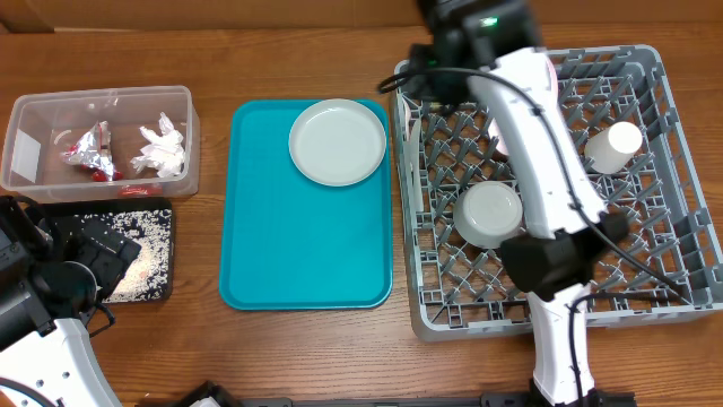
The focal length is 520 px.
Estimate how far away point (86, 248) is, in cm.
57.6
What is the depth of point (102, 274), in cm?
57.8
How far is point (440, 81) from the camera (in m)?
0.630
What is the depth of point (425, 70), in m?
0.667
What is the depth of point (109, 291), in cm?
57.8
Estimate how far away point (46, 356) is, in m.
0.390
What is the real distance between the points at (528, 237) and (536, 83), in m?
0.169
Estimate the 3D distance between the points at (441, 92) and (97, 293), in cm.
46.7
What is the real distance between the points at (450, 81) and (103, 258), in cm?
45.0
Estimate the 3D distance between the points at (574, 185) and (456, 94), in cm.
22.9
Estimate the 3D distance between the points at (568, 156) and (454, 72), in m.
0.162
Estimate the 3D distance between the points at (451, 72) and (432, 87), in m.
0.083
